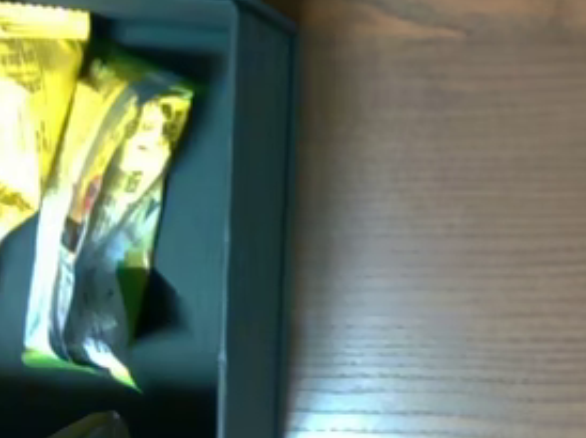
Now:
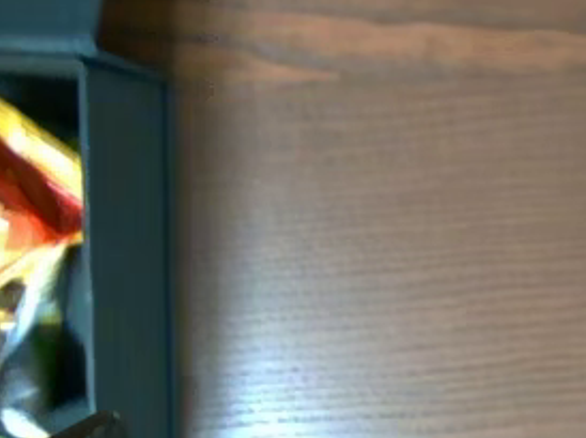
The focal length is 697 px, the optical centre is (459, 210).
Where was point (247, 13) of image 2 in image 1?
out of view
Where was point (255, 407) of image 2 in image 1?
[358, 360]
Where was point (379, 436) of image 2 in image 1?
[477, 400]
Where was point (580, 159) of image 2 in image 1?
out of view
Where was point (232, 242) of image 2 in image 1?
[347, 196]
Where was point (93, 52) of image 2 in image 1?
out of view
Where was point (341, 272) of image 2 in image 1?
[451, 233]
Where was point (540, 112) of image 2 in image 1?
out of view
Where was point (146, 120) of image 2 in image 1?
[278, 69]
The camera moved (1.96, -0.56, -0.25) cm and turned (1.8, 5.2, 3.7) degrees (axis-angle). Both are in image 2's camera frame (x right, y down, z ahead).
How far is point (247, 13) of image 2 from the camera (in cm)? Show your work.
Match in image 1: out of view, so can't triangulate
Estimated depth ≈ 25.8 cm
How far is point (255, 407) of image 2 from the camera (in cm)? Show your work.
Match in image 1: (358, 360)
Lens distortion: small
With the camera's turn undone = (358, 360) rotated by (-1.8, -5.2, -3.7) degrees = (302, 394)
Disparity in x = 302 − 255 = 47 px
Pixels from centre = 302 − 459 = -157 px
Depth = (focal length × move right − pixels from centre × move ahead) ÷ disparity = (697 × 1.96 − (-157) × (-0.25)) ÷ 47 = (1366.12 − 39.25) ÷ 47 = 1326.87 ÷ 47 = 28.2 cm
